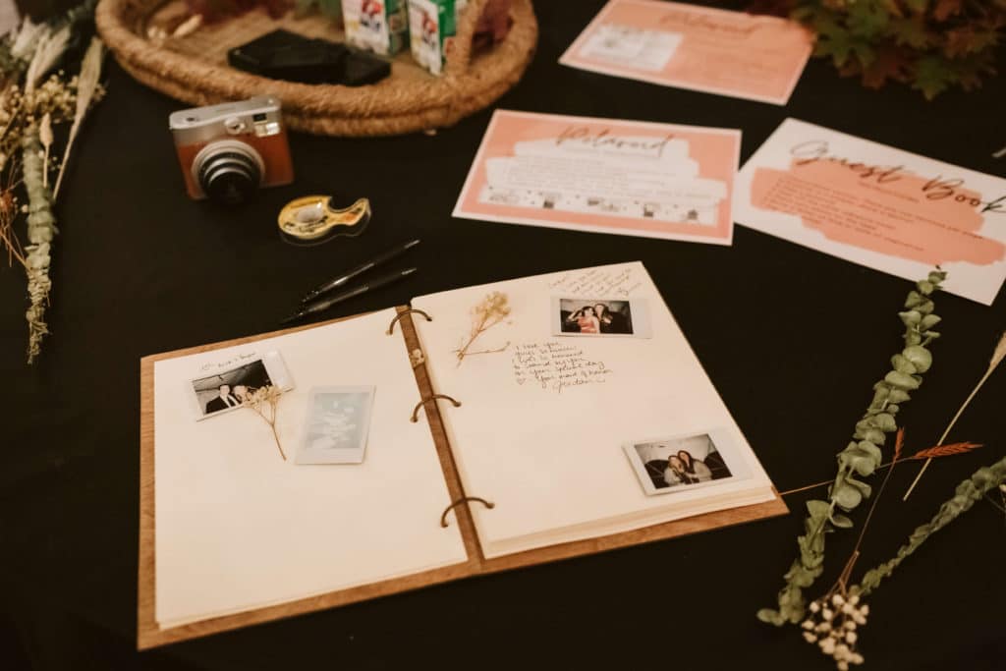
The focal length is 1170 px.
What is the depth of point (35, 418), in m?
0.92
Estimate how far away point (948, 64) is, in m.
1.30
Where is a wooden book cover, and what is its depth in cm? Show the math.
Position in the image: (449, 513)
Opposite edges: (141, 508), (786, 508)
Size in pixels = 786 - 141 = 645 px
True size ≈ 46.2 cm
Depth = focal length × true size / size in pixels = 1170 × 46.2 / 645 = 83.8 cm
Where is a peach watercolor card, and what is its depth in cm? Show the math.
Position in the image: (604, 176)
Opposite edges: (470, 170), (731, 184)
Size in pixels = √((731 - 470)² + (184 - 170)²) = 261 px
True size ≈ 26.0 cm
Depth = focal length × true size / size in pixels = 1170 × 26.0 / 261 = 116.6 cm
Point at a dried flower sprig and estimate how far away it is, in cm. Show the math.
Position in the image: (861, 450)
Opposite edges: (779, 625), (945, 275)
Size in pixels = √((945 - 779)² + (625 - 275)²) = 387 px
True size ≈ 29.5 cm
Depth = focal length × true size / size in pixels = 1170 × 29.5 / 387 = 89.2 cm
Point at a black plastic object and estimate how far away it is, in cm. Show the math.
Position in the image: (307, 59)
Opposite edges: (227, 51), (390, 70)
Size in pixels = √((390 - 227)² + (70 - 51)²) = 164 px
True size ≈ 17.1 cm
Depth = focal length × true size / size in pixels = 1170 × 17.1 / 164 = 122.0 cm
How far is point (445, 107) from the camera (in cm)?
120.1
